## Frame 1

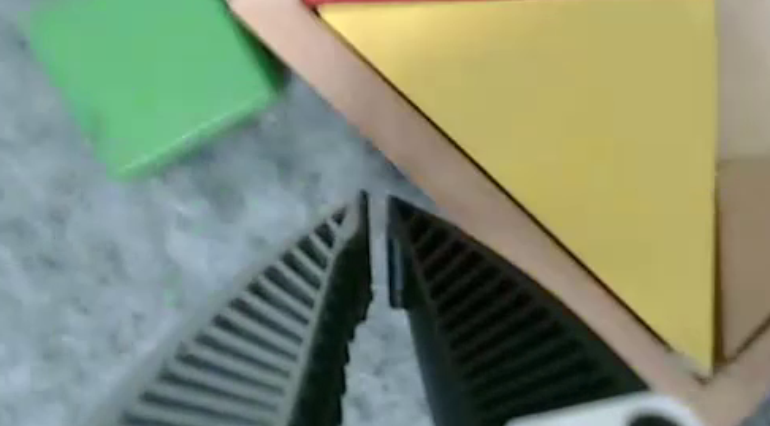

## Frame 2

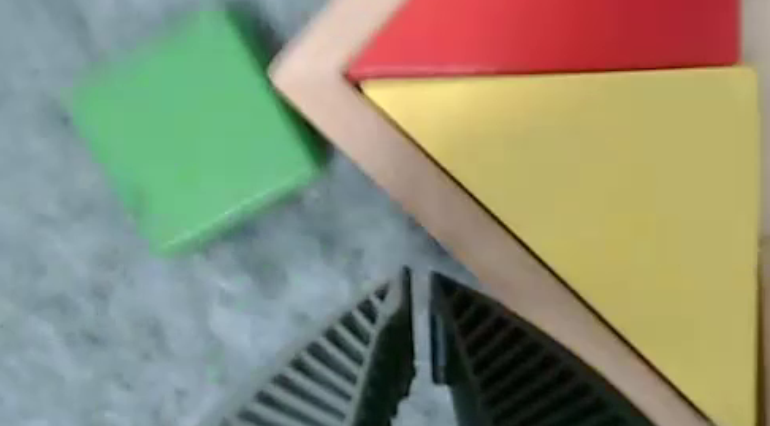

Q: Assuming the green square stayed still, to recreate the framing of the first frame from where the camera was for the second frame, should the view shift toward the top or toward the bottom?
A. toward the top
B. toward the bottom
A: B.
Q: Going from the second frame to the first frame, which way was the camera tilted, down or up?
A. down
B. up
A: A.
